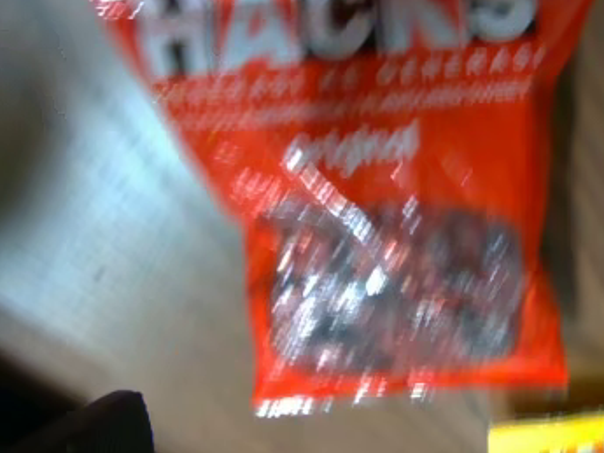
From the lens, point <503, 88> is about 0.118 meters away.
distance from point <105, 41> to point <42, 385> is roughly 0.157 meters
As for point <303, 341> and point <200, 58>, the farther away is point <303, 341>.
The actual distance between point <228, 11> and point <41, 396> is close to 0.197 meters.
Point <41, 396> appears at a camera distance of 0.256 meters.
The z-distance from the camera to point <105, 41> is 0.156 meters.
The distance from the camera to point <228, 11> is 0.125 meters.
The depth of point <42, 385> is 0.252 meters.
